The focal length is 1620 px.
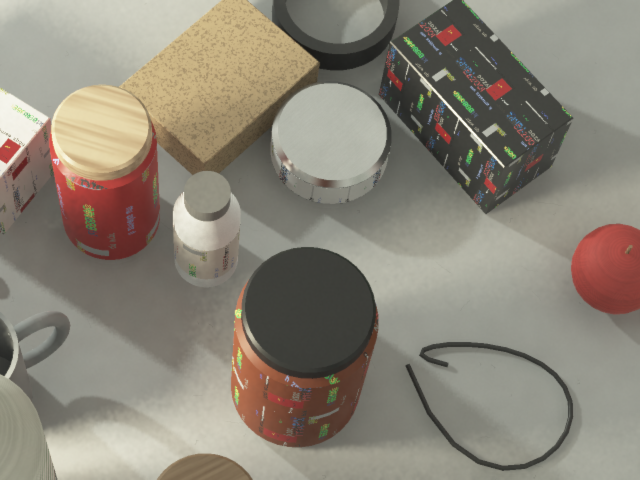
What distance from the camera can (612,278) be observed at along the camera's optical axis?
1094 millimetres

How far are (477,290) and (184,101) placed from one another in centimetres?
24.5

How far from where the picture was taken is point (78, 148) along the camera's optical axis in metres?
1.008

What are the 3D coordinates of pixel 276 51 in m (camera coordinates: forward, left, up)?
(1.165, 0.031, 0.135)

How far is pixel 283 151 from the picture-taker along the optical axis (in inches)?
44.66

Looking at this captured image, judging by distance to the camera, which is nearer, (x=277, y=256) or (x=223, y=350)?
(x=277, y=256)

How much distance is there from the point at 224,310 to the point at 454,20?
0.259m

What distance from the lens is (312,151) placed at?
1136 mm

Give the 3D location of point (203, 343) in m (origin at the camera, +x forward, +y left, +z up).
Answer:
(1.110, 0.080, -0.071)

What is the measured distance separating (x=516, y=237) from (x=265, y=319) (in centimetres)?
26.8

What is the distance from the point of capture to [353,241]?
1149 millimetres

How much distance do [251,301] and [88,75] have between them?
0.989 ft

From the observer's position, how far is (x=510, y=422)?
3.617 feet

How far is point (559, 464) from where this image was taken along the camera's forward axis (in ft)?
3.586

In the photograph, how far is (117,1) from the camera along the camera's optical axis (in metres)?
1.214

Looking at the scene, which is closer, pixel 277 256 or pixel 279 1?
pixel 277 256

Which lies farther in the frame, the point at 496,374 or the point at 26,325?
the point at 496,374
